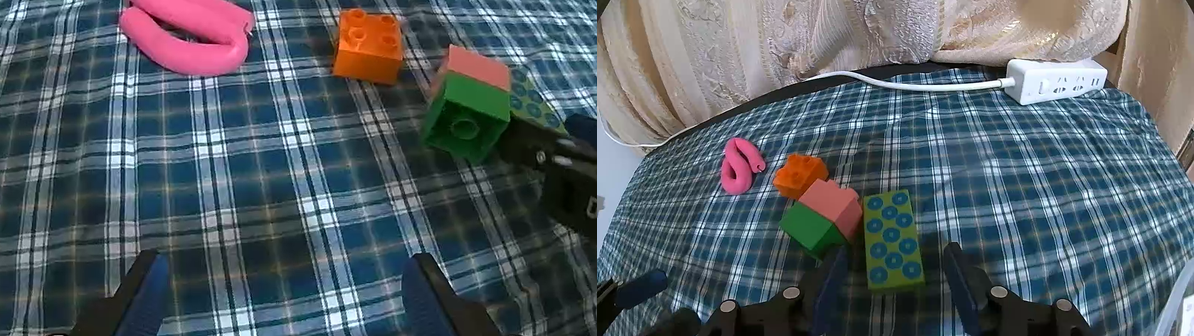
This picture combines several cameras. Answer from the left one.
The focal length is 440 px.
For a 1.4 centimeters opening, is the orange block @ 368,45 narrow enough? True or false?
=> False.
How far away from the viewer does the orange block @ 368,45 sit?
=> Approximately 20.1 centimeters.
